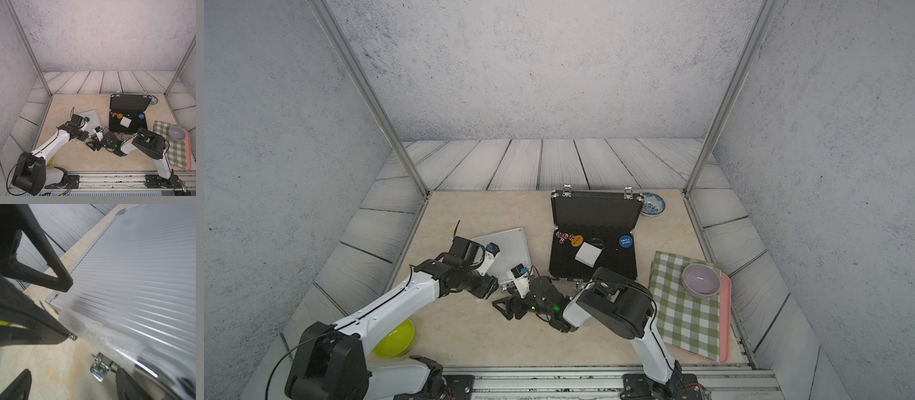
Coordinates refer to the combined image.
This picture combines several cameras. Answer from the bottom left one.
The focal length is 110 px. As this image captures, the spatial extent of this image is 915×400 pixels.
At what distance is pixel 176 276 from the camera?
0.097m

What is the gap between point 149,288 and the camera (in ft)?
0.320

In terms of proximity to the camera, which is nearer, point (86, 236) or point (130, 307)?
point (130, 307)

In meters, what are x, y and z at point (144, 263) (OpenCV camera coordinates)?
(0.041, -0.033, 0.118)

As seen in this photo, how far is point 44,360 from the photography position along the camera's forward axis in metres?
0.153

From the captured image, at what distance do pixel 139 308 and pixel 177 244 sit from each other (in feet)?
0.222

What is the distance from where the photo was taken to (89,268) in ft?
0.500

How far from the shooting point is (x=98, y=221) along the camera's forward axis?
19.09 inches

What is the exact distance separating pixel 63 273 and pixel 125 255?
0.074 meters

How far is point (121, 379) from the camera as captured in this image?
87 mm

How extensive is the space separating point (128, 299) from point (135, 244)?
3.14 inches

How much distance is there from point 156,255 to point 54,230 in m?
0.443

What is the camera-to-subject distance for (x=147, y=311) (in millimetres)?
87

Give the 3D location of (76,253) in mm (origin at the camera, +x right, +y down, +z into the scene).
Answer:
(-69, -140, 344)

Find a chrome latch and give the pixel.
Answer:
(98, 371)

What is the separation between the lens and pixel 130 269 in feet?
0.395

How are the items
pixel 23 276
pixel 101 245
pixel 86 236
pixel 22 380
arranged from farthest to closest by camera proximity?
pixel 86 236, pixel 101 245, pixel 23 276, pixel 22 380

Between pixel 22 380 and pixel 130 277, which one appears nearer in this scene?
pixel 22 380
